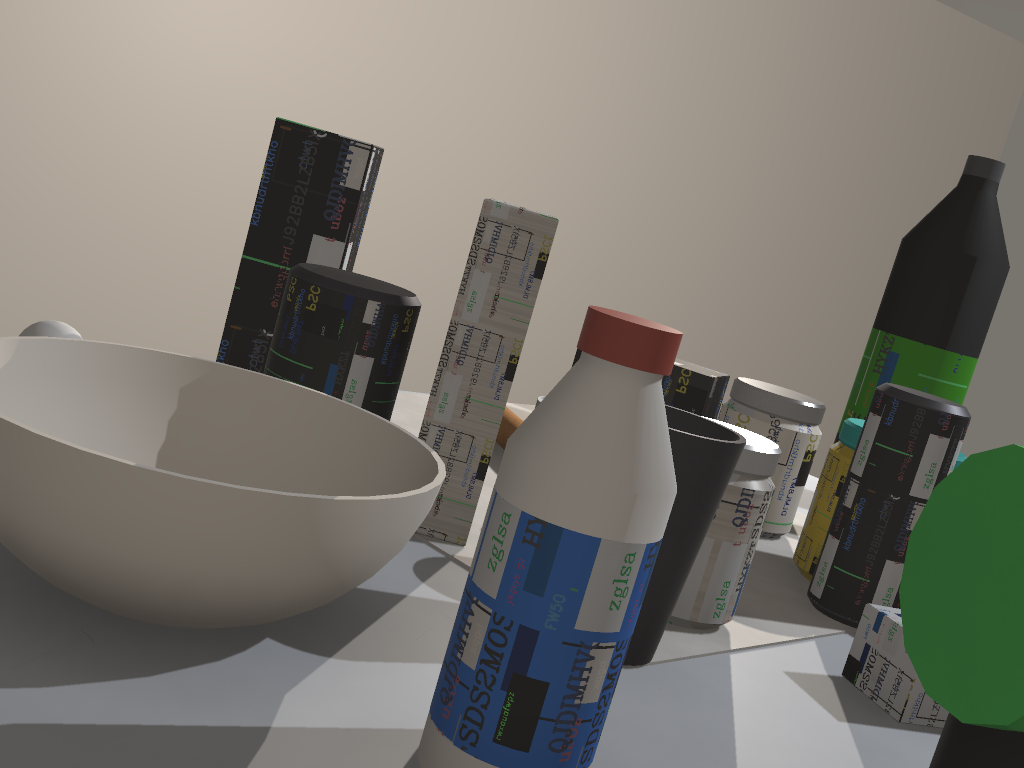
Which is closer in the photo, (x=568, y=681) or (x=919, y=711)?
(x=568, y=681)

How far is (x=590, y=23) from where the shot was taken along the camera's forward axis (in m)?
4.723

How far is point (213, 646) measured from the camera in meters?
0.421

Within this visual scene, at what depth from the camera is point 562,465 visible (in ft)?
1.143

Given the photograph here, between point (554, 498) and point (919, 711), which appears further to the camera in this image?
point (919, 711)

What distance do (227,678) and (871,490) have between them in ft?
1.290

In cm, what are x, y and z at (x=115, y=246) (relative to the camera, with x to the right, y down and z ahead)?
(-135.6, -47.0, 410.0)

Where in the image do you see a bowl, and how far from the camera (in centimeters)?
[189, 523], 36.9 centimeters

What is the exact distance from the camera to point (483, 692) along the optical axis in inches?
14.17

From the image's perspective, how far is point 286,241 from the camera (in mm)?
752

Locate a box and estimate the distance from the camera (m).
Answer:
[482,357], 0.596 m

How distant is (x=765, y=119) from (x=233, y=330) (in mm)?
4806

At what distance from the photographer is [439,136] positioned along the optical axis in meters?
4.551

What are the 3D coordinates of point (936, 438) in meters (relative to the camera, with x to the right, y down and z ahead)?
(0.229, 0.029, 0.648)

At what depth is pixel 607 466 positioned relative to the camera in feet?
1.140

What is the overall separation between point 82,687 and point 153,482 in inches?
2.65

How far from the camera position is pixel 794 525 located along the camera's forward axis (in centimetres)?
89.5

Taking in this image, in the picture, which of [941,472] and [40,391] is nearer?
[40,391]

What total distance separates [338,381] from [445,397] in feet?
0.214
